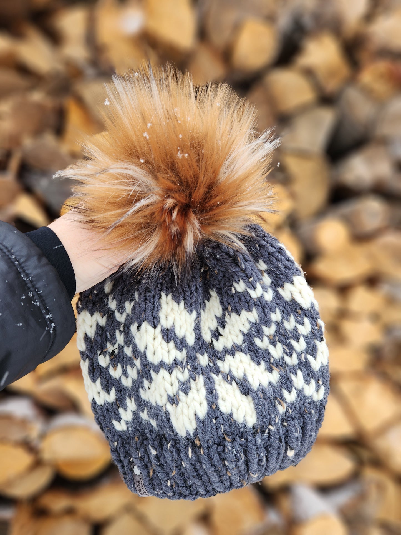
Tip to tip, the wool hat with pom pom seen at [192, 294] measures about 14.0 inches.
Along the camera's viewing axis, the wool hat with pom pom seen at [192, 294] is 19.4 inches out.
The width of the wool hat with pom pom seen at [192, 294] is 7.5 inches.
The real width of the faux fur pom pom seen at [171, 168] is roughly 6.5 inches.
The distance from the black knit cuff seen at [55, 256] to the faux fur pom pom seen at [171, 168] is 4.7 inches.
